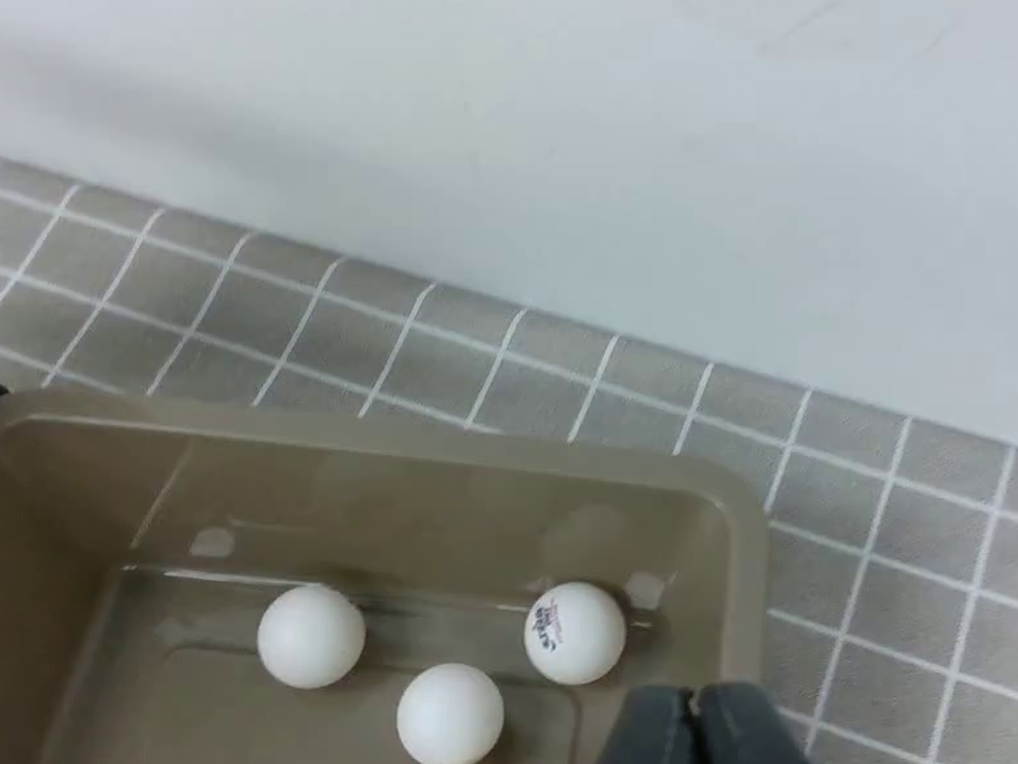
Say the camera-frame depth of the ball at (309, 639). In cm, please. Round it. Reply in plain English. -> The ball at (309, 639) sits 47 cm from the camera.
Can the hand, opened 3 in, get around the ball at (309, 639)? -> Yes.
